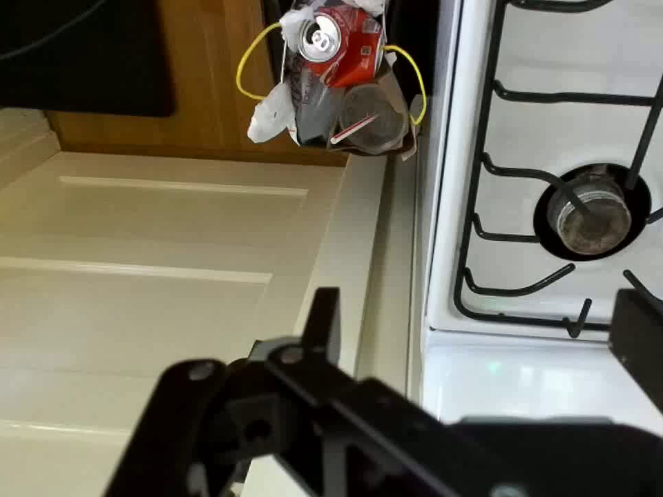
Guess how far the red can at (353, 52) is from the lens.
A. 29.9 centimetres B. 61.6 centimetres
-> B. 61.6 centimetres
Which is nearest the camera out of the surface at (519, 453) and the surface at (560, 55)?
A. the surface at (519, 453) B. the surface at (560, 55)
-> A. the surface at (519, 453)
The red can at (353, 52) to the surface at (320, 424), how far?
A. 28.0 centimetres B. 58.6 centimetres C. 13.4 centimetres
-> B. 58.6 centimetres
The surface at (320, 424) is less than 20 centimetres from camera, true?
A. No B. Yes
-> B. Yes
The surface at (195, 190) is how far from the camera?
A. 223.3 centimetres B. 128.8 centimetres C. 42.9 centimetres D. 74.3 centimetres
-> B. 128.8 centimetres
